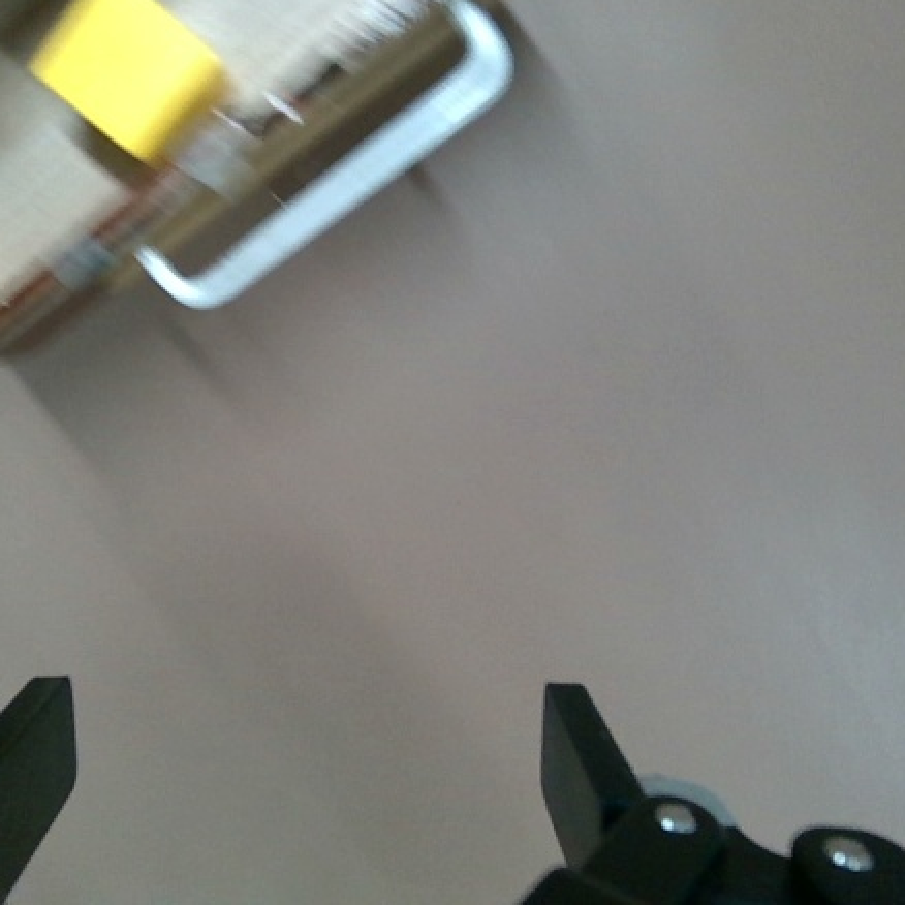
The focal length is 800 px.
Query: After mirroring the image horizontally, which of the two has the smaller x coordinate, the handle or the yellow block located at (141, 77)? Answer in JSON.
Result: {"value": "the handle"}
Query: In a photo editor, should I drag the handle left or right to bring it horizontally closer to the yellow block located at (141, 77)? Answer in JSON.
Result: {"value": "left"}
